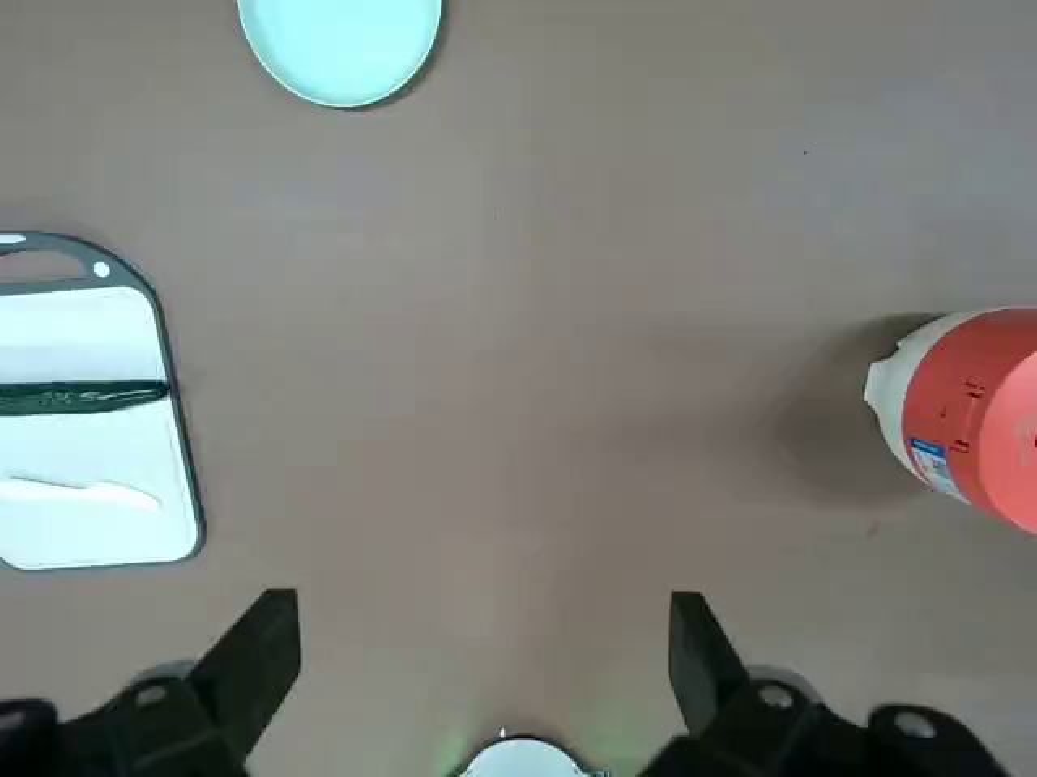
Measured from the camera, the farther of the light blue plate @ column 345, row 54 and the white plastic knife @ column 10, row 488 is the white plastic knife.
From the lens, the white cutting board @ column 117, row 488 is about 0.683 m away.
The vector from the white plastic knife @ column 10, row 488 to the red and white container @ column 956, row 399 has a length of 0.932 m.
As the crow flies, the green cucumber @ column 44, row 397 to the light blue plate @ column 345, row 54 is 0.463 m.
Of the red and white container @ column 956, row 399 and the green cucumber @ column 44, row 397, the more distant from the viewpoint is the green cucumber.
